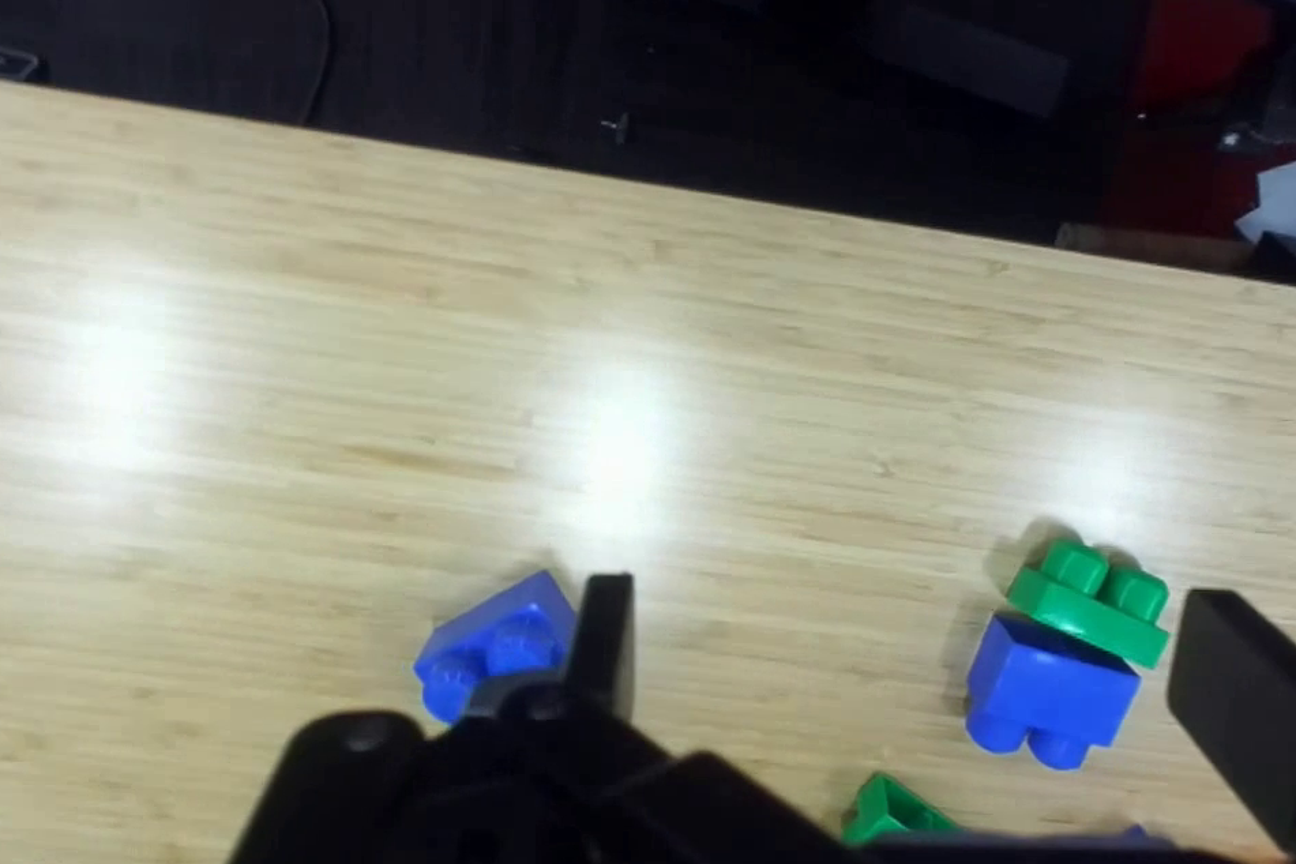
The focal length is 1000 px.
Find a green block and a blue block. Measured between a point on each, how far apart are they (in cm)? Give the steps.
Green block: at (1092, 601), depth ≈ 43.1 cm
Blue block: at (1050, 686), depth ≈ 44.3 cm
Gap in the image plane ≈ 4.1 cm
Depth gap = 44.3 − 43.1 = 1.2 cm
Total distance = √(gap in the image plane² + depth gap²) = √(4.1² + 1.2²) = 4.3 cm
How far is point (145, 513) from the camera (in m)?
0.439
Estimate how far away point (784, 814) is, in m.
0.088
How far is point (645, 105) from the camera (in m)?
1.207
